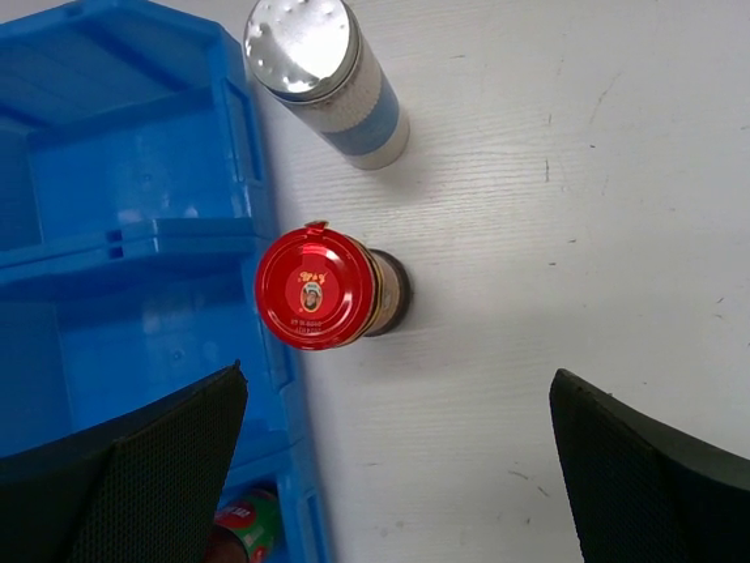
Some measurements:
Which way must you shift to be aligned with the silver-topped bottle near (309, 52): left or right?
I'd say left.

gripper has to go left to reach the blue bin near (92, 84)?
yep

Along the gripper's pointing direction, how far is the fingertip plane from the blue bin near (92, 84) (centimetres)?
Still 30.3 cm.

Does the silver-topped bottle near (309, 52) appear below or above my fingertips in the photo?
The silver-topped bottle near (309, 52) appears above the fingertips in the photo.

